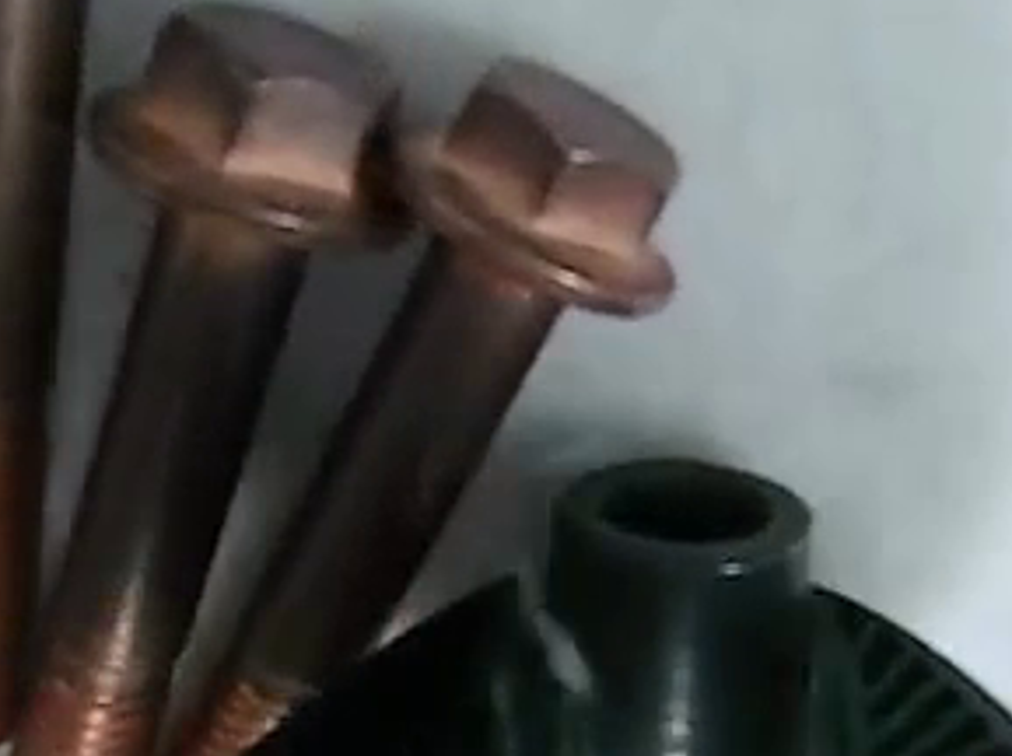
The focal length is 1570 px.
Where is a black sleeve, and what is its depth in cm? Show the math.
Pixel: (674, 754)
Opposite edges: (562, 721), (803, 721)
Apparent size = 803 - 562 = 241 px
Actual size ≈ 1.8 cm
Depth = focal length · actual size / apparent size = 1570 · 1.8 / 241 = 11.7 cm
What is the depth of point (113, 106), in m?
0.11
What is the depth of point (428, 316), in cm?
11.6
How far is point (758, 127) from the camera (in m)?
0.12
